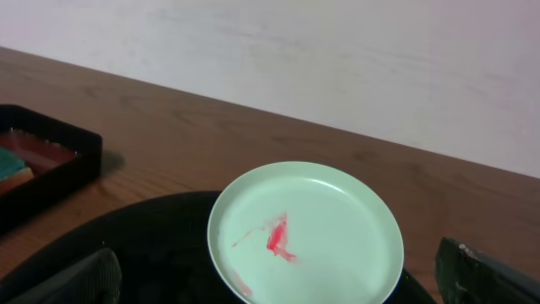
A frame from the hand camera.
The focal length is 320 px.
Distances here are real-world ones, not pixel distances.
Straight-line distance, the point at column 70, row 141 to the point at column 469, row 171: 24.1 inches.
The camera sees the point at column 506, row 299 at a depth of 2.5 inches.
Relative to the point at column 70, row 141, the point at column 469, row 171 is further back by 5.4 inches.
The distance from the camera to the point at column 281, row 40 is 22.1 inches.
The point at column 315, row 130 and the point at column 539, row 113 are 14.3 inches apart.
